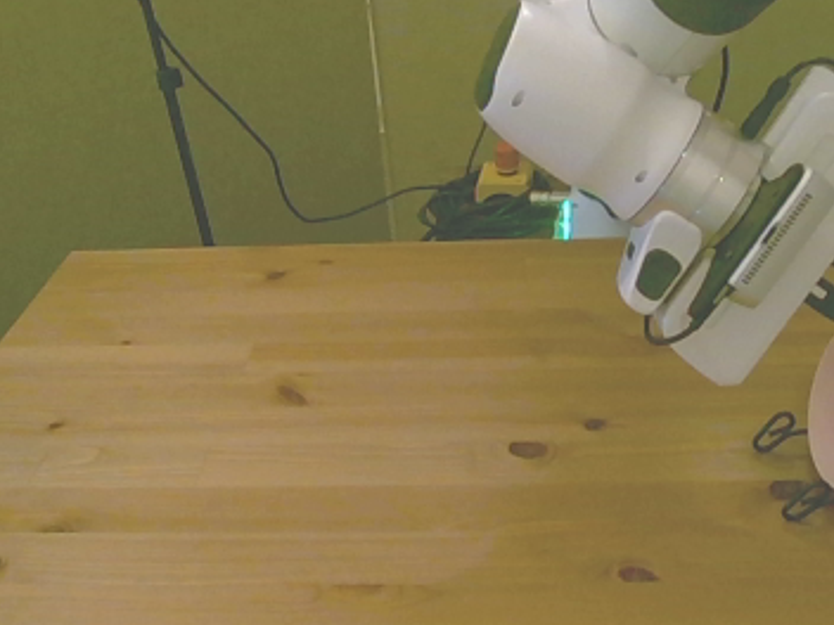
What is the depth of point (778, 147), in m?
0.572
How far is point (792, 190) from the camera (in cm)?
58.0
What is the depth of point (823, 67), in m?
0.573
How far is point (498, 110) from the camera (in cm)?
56.3
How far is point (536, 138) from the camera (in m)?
0.562
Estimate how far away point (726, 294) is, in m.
0.598
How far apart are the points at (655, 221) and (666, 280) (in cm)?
3.8
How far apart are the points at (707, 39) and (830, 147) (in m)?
0.101
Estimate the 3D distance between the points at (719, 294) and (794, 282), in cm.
4.7
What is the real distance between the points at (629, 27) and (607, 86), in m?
0.048
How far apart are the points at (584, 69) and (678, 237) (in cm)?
11.5
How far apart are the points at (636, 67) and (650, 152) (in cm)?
5.5
